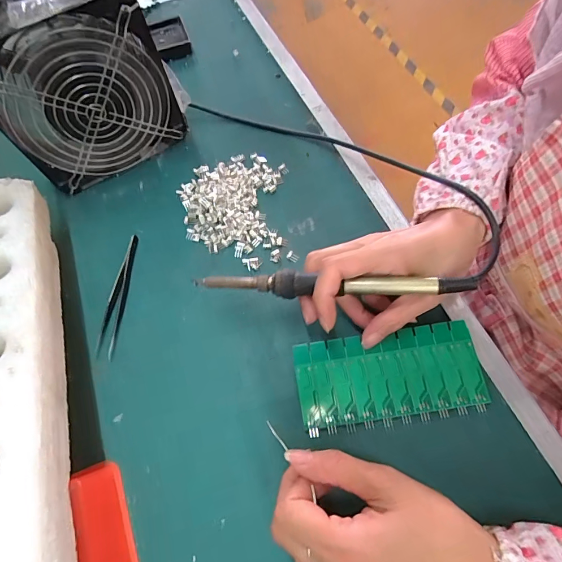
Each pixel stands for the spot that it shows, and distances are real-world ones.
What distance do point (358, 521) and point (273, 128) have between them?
0.373m

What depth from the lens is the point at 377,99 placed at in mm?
1763

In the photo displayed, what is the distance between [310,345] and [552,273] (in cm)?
17.9

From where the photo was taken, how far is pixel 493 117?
0.316m

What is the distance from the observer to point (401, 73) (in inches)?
68.70

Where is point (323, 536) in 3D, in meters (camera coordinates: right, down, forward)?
(0.022, 0.131, 0.182)

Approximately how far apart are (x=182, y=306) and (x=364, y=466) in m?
0.198

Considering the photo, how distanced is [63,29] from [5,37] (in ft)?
0.130

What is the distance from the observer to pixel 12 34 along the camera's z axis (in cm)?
25.9

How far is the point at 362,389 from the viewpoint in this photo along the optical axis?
27.3cm

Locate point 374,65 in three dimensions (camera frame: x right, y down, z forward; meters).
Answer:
(0.468, -1.085, 1.787)

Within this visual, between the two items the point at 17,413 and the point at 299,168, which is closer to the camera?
the point at 17,413

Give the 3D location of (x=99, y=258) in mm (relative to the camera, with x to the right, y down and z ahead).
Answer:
(-178, -23, 350)

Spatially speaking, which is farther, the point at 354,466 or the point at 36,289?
the point at 36,289

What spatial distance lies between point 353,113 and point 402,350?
1749 mm

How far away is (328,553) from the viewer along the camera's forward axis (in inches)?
7.04

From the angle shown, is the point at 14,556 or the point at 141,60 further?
the point at 141,60

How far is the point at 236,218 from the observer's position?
1.136 ft

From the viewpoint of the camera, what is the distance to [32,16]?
0.257 meters

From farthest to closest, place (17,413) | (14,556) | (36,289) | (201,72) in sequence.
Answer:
(201,72), (36,289), (17,413), (14,556)

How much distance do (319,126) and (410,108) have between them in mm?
1561

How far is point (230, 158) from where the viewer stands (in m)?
0.385

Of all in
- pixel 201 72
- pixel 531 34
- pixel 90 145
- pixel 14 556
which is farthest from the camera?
pixel 201 72
